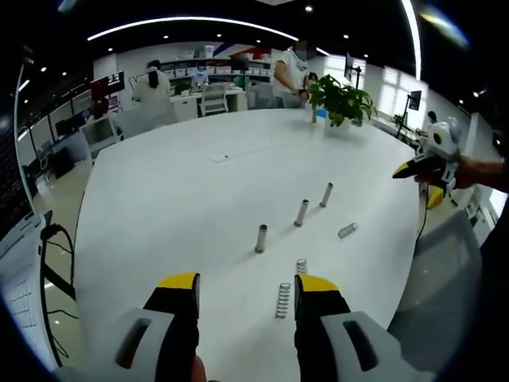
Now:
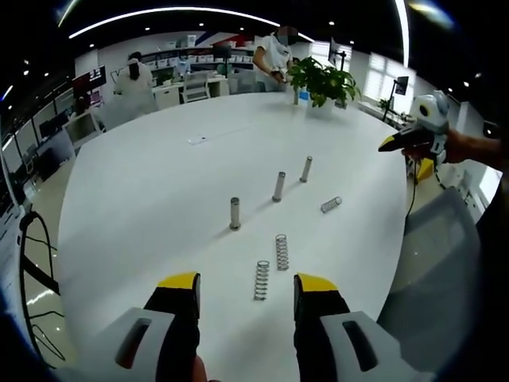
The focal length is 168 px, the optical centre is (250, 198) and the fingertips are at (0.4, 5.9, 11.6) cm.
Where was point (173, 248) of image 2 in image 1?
[197, 267]
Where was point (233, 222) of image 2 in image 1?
[258, 246]
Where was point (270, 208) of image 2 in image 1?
[292, 232]
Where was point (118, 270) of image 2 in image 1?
[137, 284]
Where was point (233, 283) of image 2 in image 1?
[256, 303]
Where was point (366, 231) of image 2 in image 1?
[378, 255]
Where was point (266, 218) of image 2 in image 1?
[288, 243]
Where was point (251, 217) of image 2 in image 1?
[274, 241]
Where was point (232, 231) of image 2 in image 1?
[256, 254]
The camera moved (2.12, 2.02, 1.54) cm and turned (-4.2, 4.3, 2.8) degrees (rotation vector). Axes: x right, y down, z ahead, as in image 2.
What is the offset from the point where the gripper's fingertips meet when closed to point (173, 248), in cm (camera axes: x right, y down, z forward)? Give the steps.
Same point in image 1: (197, 267)
Lens distortion: too large to triangulate
Estimated depth ≈ 21.7 cm
Right of the camera ≈ -11.1 cm
Down from the camera ≈ 7.2 cm
From the fingertips = (right, down, depth) - fingertips = (-11.1, 7.2, 21.7) - (0.4, 5.9, 11.6) = (-11.5, 1.3, 10.1) cm
Between the fingers? no
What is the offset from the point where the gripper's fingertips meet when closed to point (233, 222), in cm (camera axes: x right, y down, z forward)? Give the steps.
Same point in image 1: (258, 246)
Lens distortion: too large to triangulate
Estimated depth ≈ 23.9 cm
Right of the camera = (x - centre x) × depth / focal length = (233 - 250) × 23.9 / 168 = -2.4 cm
Down from the camera = (y - centre y) × depth / focal length = (222 - 198) × 23.9 / 168 = 3.4 cm
From the fingertips = (right, down, depth) - fingertips = (-2.4, 3.4, 23.9) - (0.4, 5.9, 11.6) = (-2.8, -2.5, 12.3) cm
Between the fingers? no
